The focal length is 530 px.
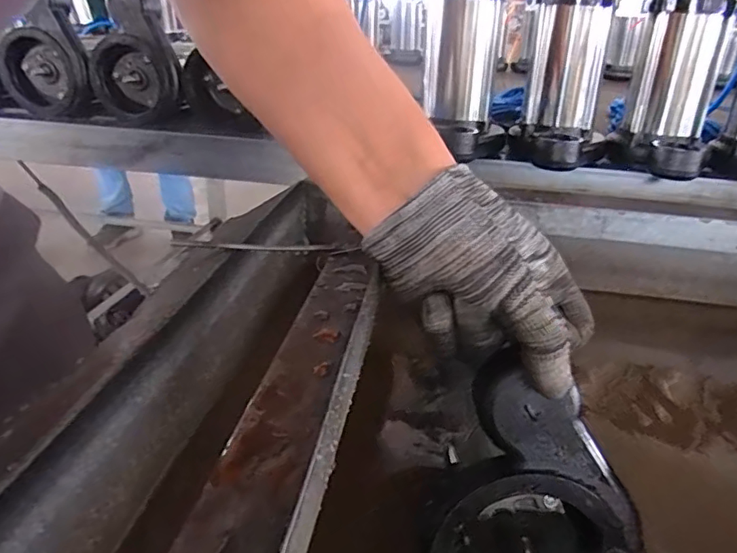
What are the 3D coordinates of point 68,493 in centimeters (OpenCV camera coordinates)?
(-13.0, 9.5, 24.4)

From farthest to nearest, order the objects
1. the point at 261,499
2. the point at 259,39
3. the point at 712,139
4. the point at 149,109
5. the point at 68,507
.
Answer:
1. the point at 149,109
2. the point at 712,139
3. the point at 259,39
4. the point at 68,507
5. the point at 261,499

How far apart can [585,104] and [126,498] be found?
61.3cm

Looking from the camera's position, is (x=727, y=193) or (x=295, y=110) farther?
(x=727, y=193)

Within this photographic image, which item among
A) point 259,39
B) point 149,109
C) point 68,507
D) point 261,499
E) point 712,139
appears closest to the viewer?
point 261,499

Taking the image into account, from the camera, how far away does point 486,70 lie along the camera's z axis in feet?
2.104

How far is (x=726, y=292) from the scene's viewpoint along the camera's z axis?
53.4cm

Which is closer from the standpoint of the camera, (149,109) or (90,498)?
(90,498)

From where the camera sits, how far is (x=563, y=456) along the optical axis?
0.279 meters

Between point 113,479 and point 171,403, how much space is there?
5.7 cm

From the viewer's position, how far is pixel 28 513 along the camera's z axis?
22.2cm

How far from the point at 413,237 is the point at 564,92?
471mm

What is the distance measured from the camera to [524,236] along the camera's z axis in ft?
0.885

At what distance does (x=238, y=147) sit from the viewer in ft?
2.377

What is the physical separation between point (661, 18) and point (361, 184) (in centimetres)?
51.8

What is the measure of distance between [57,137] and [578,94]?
683 mm

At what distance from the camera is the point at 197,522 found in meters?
0.196

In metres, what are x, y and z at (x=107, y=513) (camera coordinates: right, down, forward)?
(-0.129, 0.118, 0.276)

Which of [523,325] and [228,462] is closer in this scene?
[228,462]

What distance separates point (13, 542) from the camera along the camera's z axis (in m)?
0.216

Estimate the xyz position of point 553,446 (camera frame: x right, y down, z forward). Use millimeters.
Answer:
(100, 91, 279)

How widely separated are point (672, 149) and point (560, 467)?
44.6 cm

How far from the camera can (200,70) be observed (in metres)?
0.737
